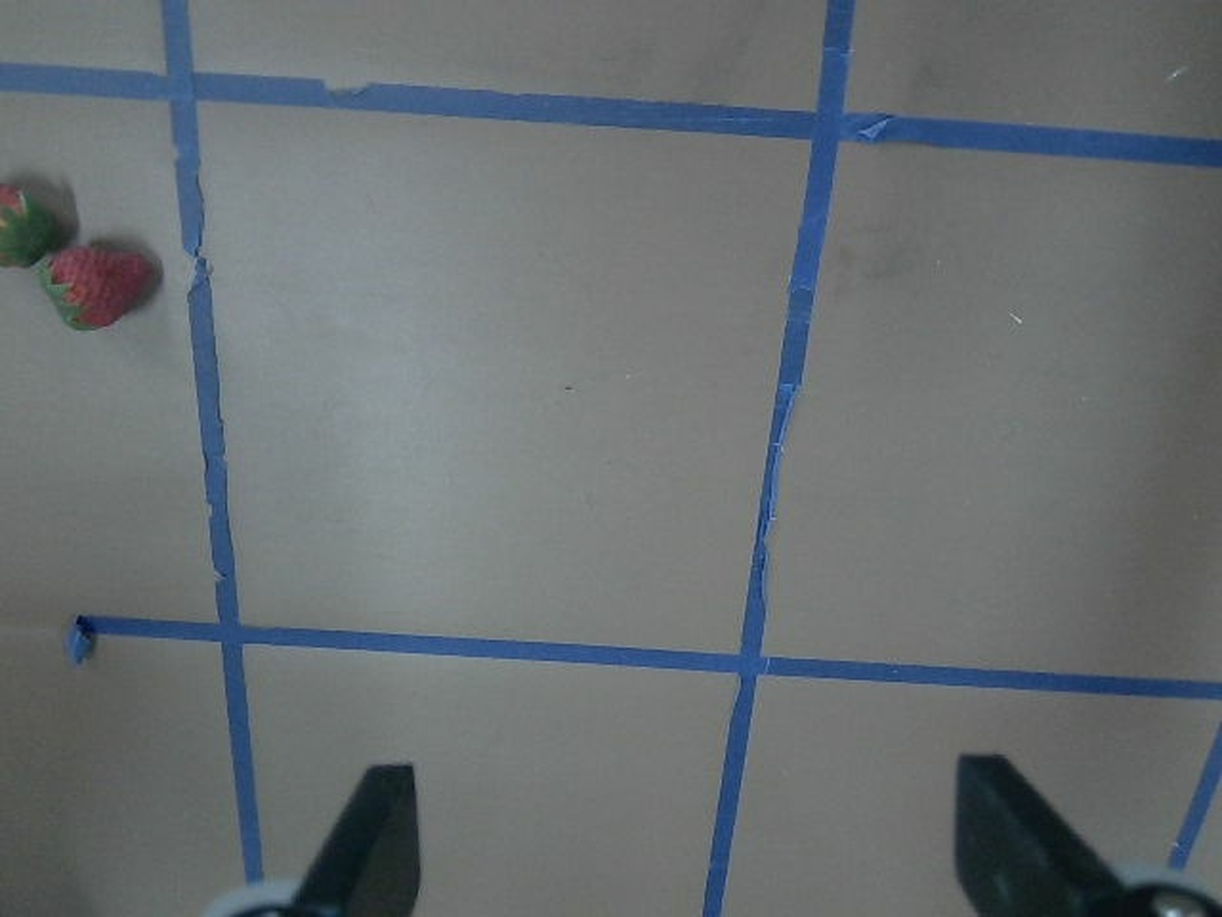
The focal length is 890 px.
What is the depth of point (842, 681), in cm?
42.2
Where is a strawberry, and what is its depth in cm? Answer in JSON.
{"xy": [96, 285], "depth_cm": 33.7}
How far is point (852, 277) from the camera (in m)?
0.35
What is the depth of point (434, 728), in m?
0.43
